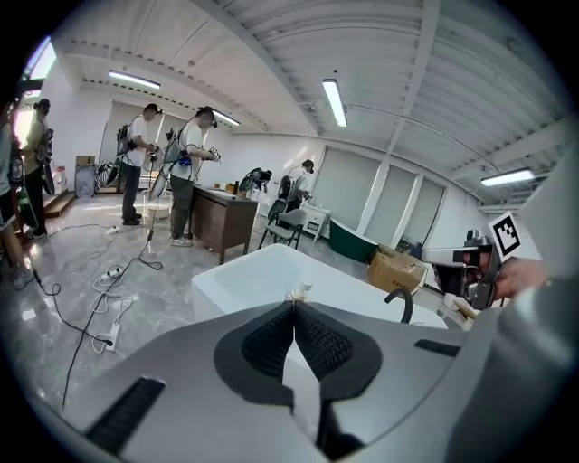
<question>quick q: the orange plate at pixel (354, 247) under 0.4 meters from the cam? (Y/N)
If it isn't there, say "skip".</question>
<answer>skip</answer>
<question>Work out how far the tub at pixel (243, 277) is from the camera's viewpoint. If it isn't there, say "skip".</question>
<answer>about 0.72 meters</answer>
